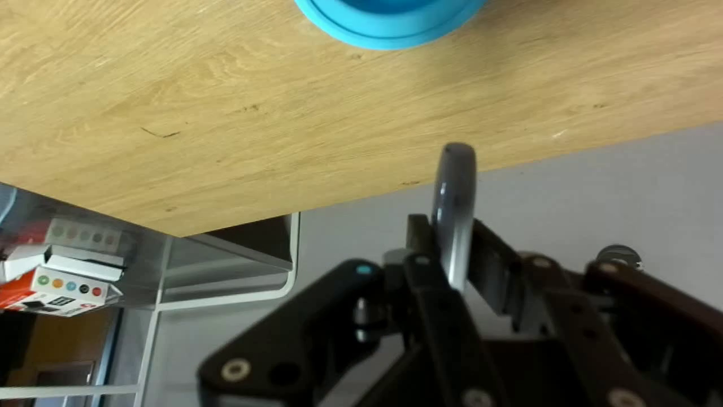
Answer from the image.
> How far off is the spot at column 454, row 215 from whoever took this picture? Use centimeters.
Somewhere near 14.1 cm.
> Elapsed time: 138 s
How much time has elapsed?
The elapsed time is 138 s.
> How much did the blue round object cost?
Can't tell from the photo
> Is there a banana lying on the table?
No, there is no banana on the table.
> How much distance separates the camera from point column 38, row 129? Use centimeters.
The camera is 42.7 cm from point column 38, row 129.
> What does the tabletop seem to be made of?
Wood, or something wood-look
> Quick one: depth of point column 360, row 92? Use centimeters.
Around 38.4 cm.
> Camera-to-point column 435, row 97 range? Use centimeters.
The depth is 39.0 cm.
